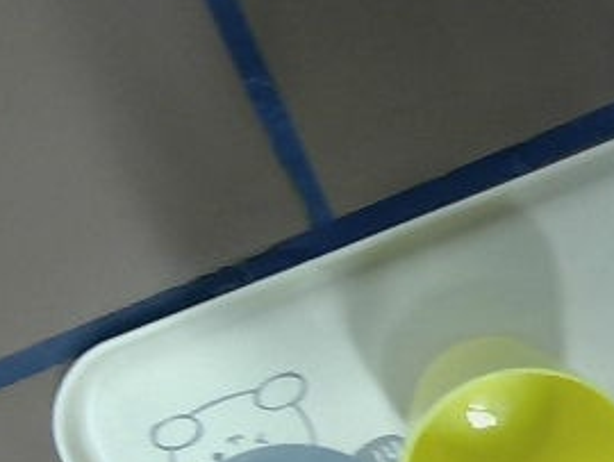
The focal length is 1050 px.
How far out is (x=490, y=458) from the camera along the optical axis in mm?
336

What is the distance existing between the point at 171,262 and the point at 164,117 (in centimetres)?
4.7

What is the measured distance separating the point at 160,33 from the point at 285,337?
10.5 cm

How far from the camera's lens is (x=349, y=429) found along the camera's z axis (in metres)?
0.35

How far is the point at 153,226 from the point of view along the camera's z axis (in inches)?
13.86

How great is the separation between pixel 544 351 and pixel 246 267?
0.10m

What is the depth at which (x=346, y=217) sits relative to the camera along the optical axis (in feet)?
1.14

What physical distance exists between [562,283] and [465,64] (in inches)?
3.06

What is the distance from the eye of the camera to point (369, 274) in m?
0.35

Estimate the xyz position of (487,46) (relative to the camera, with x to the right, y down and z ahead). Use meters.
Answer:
(0.058, -0.059, 0.341)

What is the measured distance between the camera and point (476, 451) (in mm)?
338

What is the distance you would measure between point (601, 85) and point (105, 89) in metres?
0.16

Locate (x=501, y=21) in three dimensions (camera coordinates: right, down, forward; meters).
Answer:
(0.062, -0.066, 0.340)

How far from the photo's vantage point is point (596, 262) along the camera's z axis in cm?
34.2

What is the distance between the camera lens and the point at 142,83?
347 mm

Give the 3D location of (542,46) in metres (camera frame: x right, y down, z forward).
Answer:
(0.075, -0.059, 0.340)

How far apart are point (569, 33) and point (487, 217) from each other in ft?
0.21

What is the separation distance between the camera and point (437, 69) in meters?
0.34
